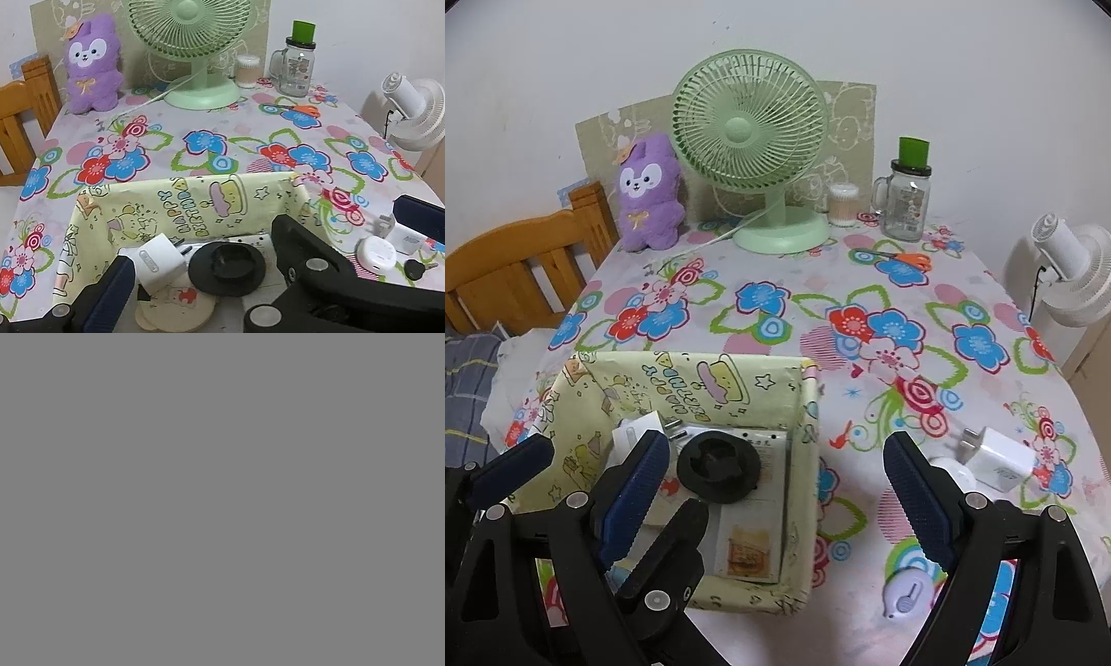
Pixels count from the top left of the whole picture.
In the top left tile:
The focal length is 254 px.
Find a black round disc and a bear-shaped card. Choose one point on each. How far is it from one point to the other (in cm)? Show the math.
Black round disc: pixel (227, 270), depth ~ 21.9 cm
Bear-shaped card: pixel (172, 310), depth ~ 20.7 cm
Offset in the image plane ~ 6.1 cm
Depth offset = 21.9 - 20.7 = 1.2 cm
Straight-line distance = sqrt(offset in the image plane**2 + depth offset**2) = sqrt(6.1**2 + 1.2**2) = 6.2 cm
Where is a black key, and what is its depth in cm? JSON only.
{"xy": [415, 267], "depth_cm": 24.8}
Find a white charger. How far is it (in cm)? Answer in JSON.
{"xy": [404, 236], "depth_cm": 25.1}
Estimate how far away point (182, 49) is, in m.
0.386
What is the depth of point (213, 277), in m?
0.215
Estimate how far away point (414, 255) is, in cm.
26.5
